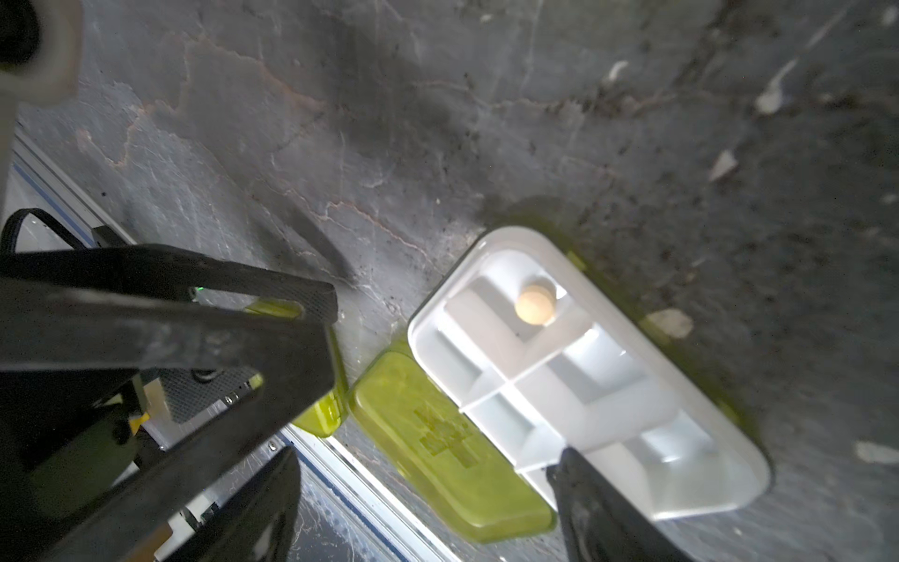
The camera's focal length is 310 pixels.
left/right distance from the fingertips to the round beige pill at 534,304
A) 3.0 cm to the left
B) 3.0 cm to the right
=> B) 3.0 cm to the right
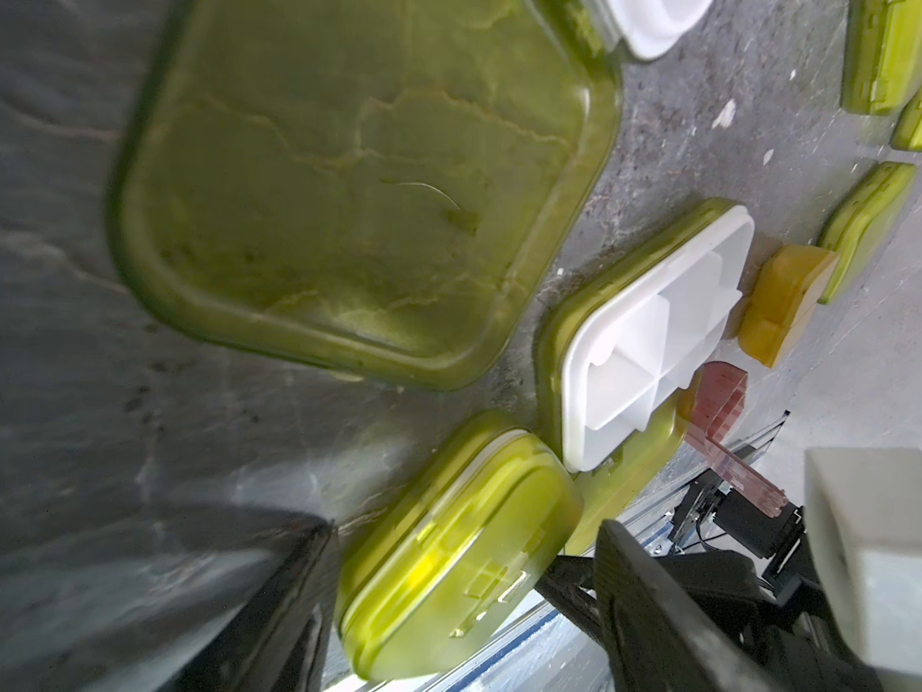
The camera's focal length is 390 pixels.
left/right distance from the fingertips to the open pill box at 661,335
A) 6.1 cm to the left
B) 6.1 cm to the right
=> B) 6.1 cm to the right
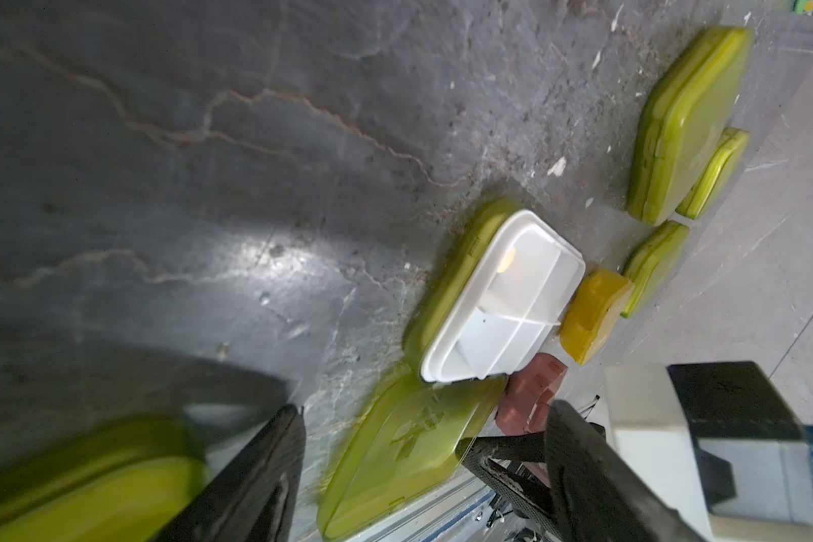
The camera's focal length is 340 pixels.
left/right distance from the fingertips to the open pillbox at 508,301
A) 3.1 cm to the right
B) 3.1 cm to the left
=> A) 3.1 cm to the right
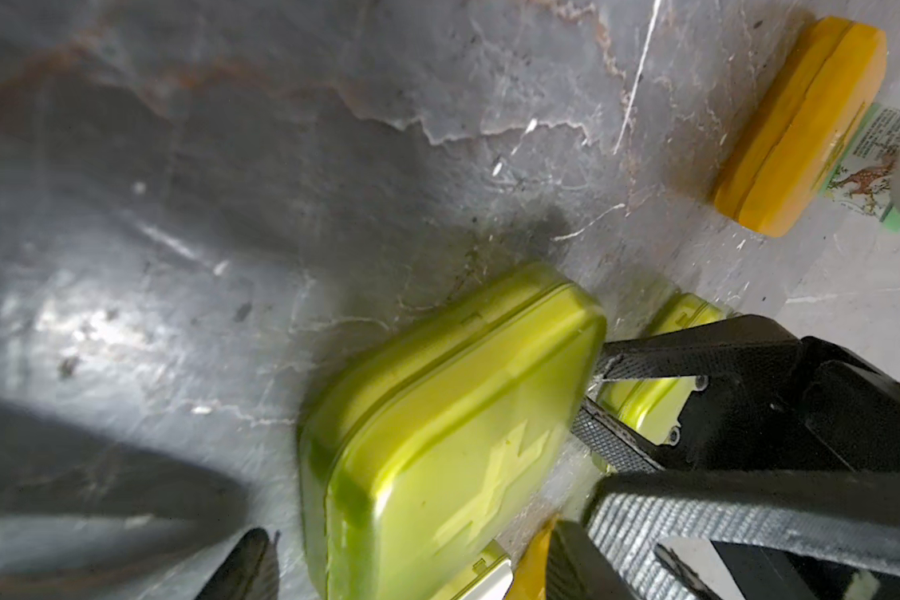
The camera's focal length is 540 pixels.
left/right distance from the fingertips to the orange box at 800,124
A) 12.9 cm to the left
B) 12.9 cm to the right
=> B) 12.9 cm to the right
